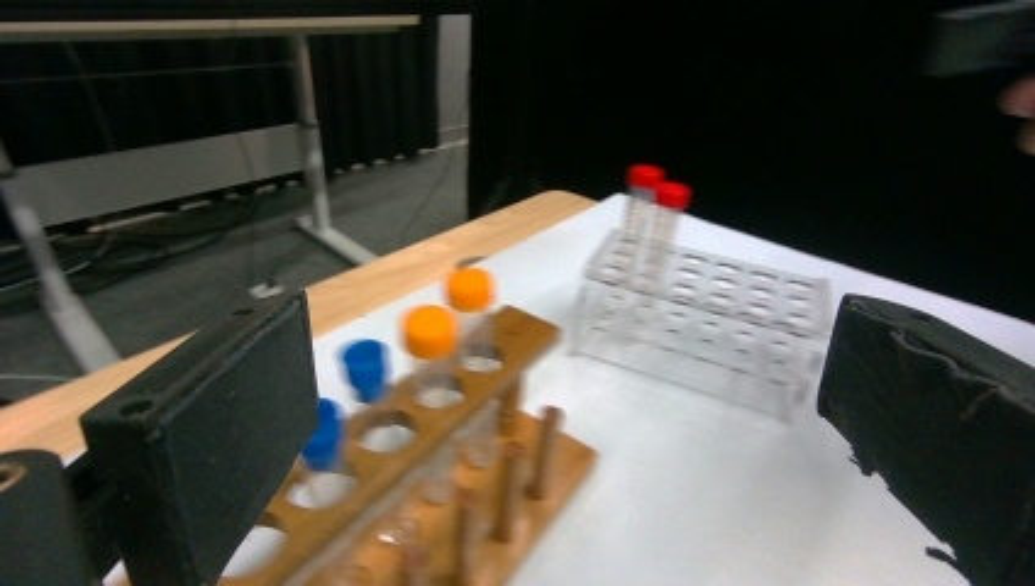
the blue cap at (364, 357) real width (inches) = 0.5
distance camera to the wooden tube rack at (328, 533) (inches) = 6.7
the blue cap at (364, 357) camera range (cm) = 18.7
